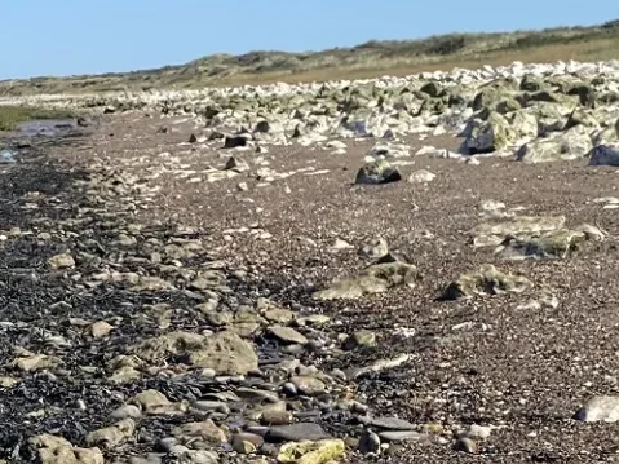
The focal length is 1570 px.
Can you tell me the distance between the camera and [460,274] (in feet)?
35.1

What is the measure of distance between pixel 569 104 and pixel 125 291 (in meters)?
17.8

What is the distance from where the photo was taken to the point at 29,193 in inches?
874

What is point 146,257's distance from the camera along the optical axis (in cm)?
1368

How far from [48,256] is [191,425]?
693 cm

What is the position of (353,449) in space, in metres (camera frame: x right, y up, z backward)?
(0.17, -0.91, -6.78)

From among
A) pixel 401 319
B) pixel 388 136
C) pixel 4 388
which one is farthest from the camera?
pixel 388 136

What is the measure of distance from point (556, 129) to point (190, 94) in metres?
49.6

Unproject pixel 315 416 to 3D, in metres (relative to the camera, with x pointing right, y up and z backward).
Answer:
(0.02, -0.86, -7.44)

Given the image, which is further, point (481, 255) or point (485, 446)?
point (481, 255)

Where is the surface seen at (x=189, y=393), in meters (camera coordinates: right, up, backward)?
(-0.60, -0.81, -7.90)

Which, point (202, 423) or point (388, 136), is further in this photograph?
point (388, 136)

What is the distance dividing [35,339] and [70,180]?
1492 centimetres

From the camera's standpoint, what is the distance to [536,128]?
23409 mm

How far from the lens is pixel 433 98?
116 ft

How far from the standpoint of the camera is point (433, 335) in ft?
30.1

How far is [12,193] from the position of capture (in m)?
22.5

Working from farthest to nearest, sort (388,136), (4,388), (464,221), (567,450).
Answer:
(388,136) > (464,221) > (4,388) > (567,450)

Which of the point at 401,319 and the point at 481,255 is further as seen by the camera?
the point at 481,255

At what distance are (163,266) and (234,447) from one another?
6227mm

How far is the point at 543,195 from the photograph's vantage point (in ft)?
51.0

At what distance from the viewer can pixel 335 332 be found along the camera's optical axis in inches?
380

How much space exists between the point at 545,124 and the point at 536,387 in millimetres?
17120
